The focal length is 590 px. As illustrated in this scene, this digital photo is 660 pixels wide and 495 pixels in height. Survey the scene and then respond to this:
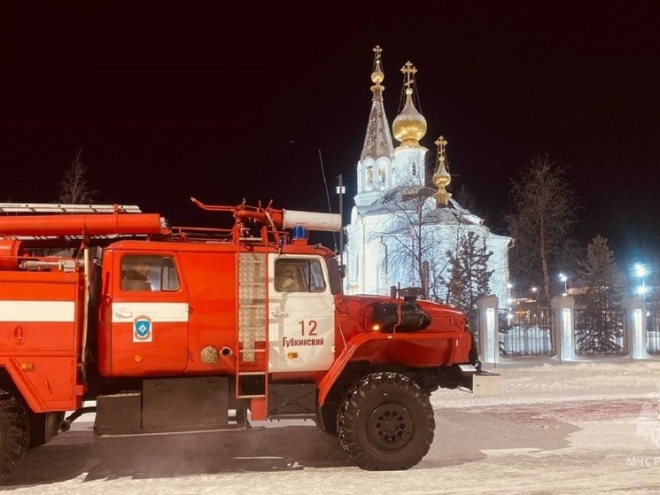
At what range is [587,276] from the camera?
29.7 meters

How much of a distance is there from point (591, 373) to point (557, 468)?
10.2 m

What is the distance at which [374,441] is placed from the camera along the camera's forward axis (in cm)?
698

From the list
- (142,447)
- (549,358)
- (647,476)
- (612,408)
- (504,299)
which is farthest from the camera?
(504,299)

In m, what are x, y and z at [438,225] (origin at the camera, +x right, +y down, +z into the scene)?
(6.93, -1.41, 37.84)

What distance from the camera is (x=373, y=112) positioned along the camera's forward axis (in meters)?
61.1

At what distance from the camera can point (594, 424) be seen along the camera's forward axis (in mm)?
9598

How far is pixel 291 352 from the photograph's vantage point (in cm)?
708

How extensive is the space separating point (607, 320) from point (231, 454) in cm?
2202

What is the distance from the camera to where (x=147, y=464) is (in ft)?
24.4

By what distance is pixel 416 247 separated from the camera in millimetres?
32059

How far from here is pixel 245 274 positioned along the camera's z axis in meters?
7.00

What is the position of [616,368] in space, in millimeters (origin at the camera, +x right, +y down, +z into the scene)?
(7968, 3380, 16556)

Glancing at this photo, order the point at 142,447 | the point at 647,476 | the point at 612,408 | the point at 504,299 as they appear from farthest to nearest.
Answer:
the point at 504,299, the point at 612,408, the point at 142,447, the point at 647,476

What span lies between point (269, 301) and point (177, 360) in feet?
4.06

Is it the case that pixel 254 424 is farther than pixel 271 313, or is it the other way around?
pixel 254 424

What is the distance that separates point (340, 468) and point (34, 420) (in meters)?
3.77

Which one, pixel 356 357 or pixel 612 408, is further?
pixel 612 408

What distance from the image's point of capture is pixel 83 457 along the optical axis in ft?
25.7

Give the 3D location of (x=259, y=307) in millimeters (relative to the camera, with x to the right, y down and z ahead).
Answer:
(-827, 704, 6946)

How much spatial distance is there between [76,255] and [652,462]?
7.43m

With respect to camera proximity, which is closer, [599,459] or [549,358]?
[599,459]

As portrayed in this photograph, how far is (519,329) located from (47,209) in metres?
20.3
